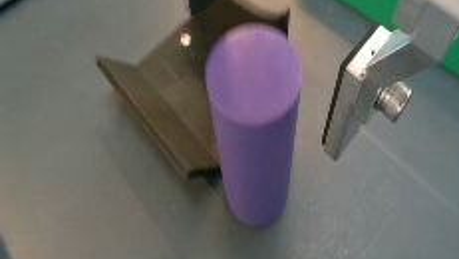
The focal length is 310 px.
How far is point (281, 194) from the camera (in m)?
0.206
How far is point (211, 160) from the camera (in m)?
0.240
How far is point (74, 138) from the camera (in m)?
0.267
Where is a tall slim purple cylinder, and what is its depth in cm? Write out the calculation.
Pixel: (253, 74)
Edges: (213, 125), (295, 125)
Size in pixels = 295 - 213 = 82 px
True size: about 4.3 cm
Depth = focal length * true size / size in pixels = 310 * 4.3 / 82 = 16.3 cm
